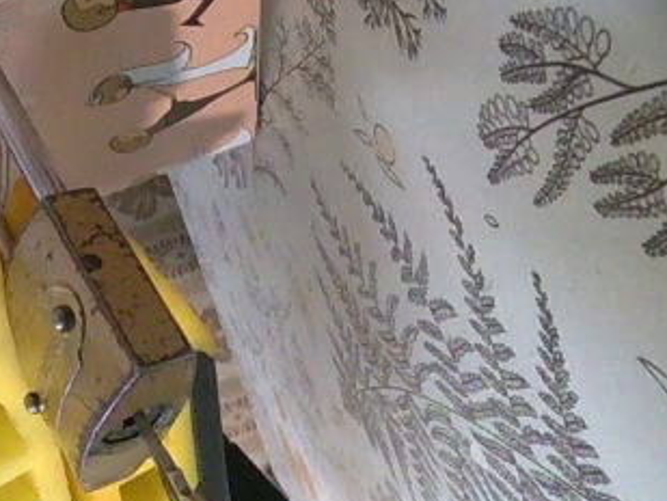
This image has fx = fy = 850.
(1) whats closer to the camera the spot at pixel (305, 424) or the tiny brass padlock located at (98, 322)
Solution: the tiny brass padlock located at (98, 322)
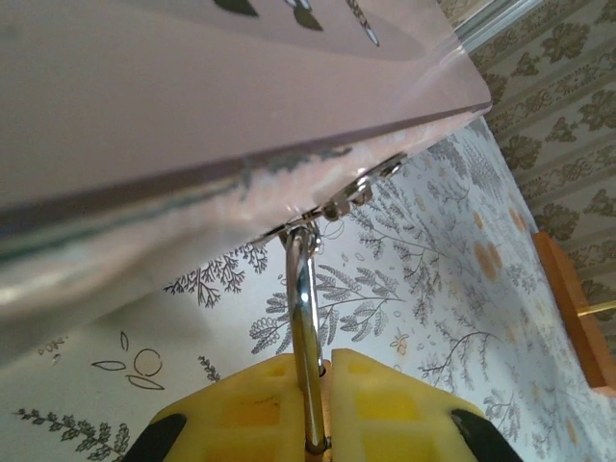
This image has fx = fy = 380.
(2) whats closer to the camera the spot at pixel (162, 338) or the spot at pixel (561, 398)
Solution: the spot at pixel (162, 338)
